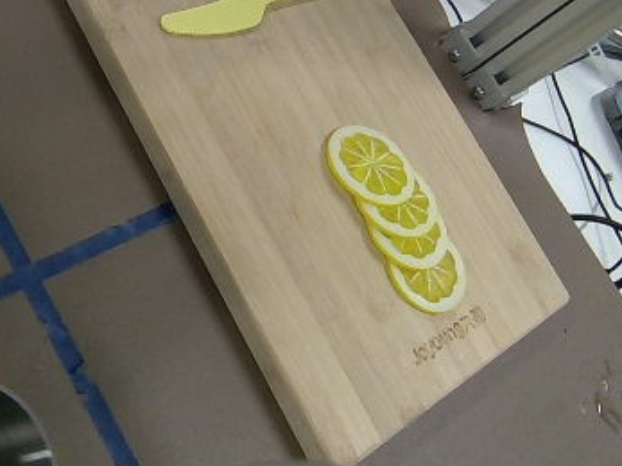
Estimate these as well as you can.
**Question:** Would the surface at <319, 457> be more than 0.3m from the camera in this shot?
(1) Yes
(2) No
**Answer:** 1

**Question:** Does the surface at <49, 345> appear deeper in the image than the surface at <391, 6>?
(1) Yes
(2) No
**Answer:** 2

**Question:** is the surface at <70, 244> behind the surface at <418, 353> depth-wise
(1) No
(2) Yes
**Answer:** 1

